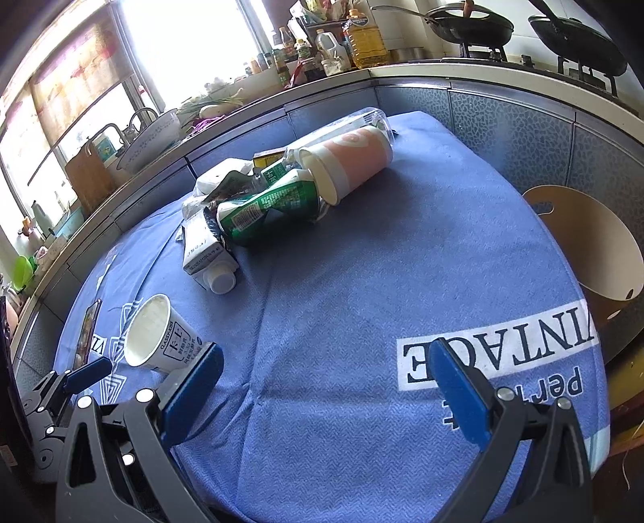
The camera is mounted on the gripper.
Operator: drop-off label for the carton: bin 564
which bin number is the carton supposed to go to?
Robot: the carton should go to bin 564.
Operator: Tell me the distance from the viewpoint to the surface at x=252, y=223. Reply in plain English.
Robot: Depth: 22.1 cm.
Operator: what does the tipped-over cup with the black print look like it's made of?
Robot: paper or thin cardboard
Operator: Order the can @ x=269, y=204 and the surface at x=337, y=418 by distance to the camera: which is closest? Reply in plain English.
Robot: Pretty sure it's the surface at x=337, y=418.
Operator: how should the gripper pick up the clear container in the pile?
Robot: gently, so it doesn't get crushed
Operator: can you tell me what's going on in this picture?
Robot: a kitchen with a table covered in a blue cloth, with some empty cups and packaging piled on it and black gripper jaws at the bottom of the view.
